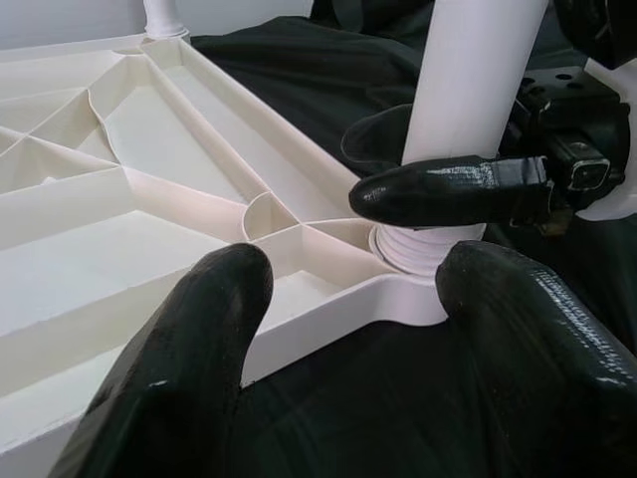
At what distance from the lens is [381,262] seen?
116 millimetres

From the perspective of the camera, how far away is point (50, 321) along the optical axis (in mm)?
96

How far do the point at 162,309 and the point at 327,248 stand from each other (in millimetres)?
68

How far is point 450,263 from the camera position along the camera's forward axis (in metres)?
0.099

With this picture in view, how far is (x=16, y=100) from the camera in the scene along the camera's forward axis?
19.2cm

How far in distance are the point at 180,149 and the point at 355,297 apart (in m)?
0.126

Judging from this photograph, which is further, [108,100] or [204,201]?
[108,100]

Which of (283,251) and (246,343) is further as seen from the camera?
(283,251)

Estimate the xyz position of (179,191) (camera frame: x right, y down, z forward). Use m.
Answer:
(-0.050, -0.016, 0.142)

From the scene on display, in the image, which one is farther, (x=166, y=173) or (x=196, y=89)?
(x=196, y=89)

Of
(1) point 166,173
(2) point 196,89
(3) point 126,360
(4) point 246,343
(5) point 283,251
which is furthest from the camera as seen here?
(2) point 196,89

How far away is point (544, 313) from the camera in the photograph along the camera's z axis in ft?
0.208

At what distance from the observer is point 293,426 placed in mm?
106

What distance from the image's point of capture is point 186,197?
143mm

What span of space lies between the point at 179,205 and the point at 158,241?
0.049 ft

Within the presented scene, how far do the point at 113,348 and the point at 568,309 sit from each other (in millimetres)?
108

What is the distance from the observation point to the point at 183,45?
0.900ft

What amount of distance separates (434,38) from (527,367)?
2.84 inches

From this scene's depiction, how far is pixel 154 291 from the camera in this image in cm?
10.8

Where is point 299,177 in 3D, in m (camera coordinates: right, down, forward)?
(-0.010, -0.026, 0.178)

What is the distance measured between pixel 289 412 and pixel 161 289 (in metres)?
0.048

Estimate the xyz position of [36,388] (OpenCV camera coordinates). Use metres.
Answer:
(-0.072, 0.038, 0.102)

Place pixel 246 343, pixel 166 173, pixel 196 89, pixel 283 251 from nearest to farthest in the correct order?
pixel 246 343 < pixel 283 251 < pixel 166 173 < pixel 196 89
